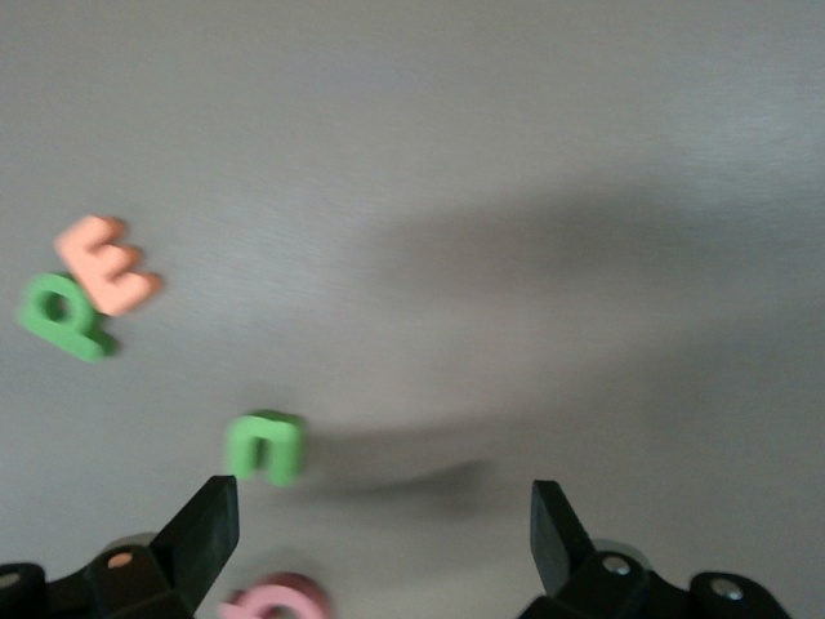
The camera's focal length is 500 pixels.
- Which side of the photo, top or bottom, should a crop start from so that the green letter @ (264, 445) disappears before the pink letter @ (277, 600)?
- Top
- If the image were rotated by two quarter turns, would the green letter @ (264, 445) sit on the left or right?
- Right
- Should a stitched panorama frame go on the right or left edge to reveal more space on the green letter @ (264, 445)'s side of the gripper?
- Left
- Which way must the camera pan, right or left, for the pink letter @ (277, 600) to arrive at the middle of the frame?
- Left
